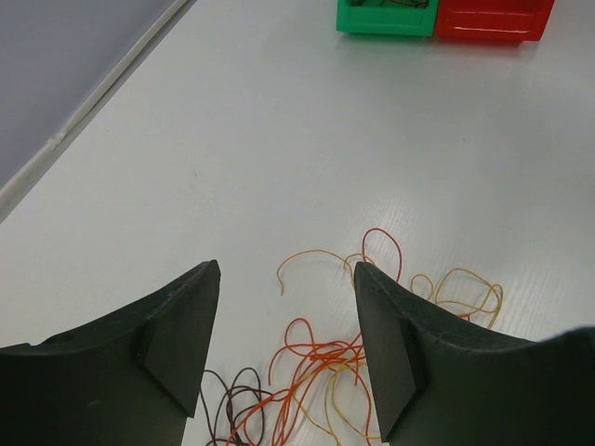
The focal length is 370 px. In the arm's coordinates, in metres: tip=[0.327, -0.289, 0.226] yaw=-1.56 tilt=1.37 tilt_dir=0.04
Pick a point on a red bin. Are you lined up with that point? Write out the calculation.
Red bin: pixel (509, 20)
Where the gripper would land, going straight down: (329, 348)
Offset right in the image ≈ 0.227 m
Offset up in the image ≈ 0.348 m
Image right, in the arm's axes = (cos(yaw), sin(yaw)) = (cos(-1.56), sin(-1.56)) = (0.011, -1.000)
Image up, in the arm's axes = (-sin(yaw), cos(yaw)) = (1.000, 0.011)
Move = offset right × image right + offset up × image up = 0.227 × (0.011, -1.000) + 0.348 × (1.000, 0.011) = (0.350, -0.223) m
Target = tip + move = (0.327, -0.289) + (0.350, -0.223) = (0.677, -0.512) m
Distance to move = √(0.350² + (-0.223)²) = 0.415 m
Lined up (within 0.02 m)? 0.415 ≥ 0.02, so no
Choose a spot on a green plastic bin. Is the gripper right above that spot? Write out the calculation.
Green plastic bin: pixel (376, 16)
Where the gripper would land, going straight down: (329, 348)
Offset right in the image ≈ 0.081 m
Offset up in the image ≈ 0.384 m
Image right, in the arm's axes = (cos(yaw), sin(yaw)) = (cos(-1.56), sin(-1.56)) = (0.011, -1.000)
Image up, in the arm's axes = (-sin(yaw), cos(yaw)) = (1.000, 0.011)
Move = offset right × image right + offset up × image up = 0.081 × (0.011, -1.000) + 0.384 × (1.000, 0.011) = (0.385, -0.077) m
Target = tip + move = (0.327, -0.289) + (0.385, -0.077) = (0.712, -0.366) m
Distance to move = √(0.385² + (-0.077)²) = 0.393 m
Lined up (within 0.02 m)? 0.393 ≥ 0.02, so no
